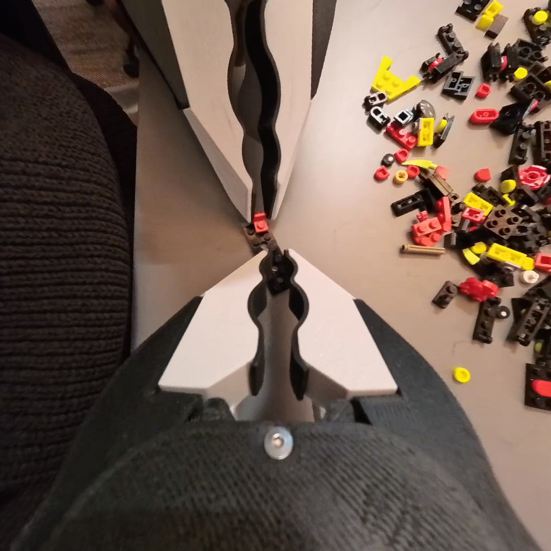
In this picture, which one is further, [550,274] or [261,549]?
[550,274]

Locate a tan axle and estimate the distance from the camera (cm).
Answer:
[422,249], 15.0 cm

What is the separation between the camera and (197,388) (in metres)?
0.064

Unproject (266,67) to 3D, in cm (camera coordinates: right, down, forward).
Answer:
(-0.4, -9.5, 11.1)

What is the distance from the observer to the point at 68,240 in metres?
0.119

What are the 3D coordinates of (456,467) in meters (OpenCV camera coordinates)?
(0.037, 0.039, 0.050)

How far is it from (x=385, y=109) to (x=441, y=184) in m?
0.067

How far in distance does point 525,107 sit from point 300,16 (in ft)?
0.512

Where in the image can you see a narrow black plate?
(277, 273)

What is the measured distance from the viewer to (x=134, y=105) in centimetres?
22.8

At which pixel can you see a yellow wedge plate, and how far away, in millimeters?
(391,78), 167 millimeters

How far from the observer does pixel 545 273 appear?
0.150 metres

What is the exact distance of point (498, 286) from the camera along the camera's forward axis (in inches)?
5.69

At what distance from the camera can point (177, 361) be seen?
71 millimetres

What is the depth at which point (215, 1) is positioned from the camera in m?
0.090

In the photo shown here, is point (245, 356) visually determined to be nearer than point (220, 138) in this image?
Yes

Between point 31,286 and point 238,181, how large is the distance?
10.4 centimetres

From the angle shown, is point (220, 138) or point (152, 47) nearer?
point (152, 47)

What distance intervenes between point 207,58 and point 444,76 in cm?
17.1

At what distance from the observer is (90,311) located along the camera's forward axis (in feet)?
0.402
